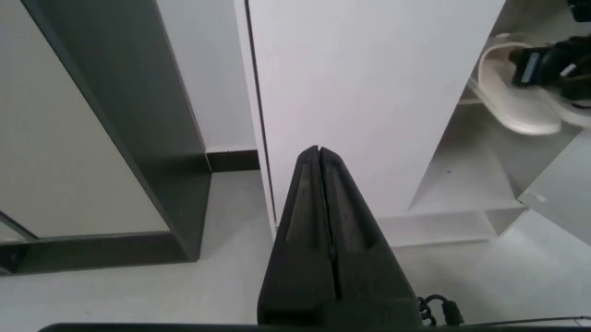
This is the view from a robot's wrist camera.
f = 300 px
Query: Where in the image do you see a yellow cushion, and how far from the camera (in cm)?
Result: I'd need a view that shows the yellow cushion, and this one doesn't.
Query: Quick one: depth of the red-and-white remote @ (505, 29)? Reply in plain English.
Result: I can't spot any red-and-white remote.
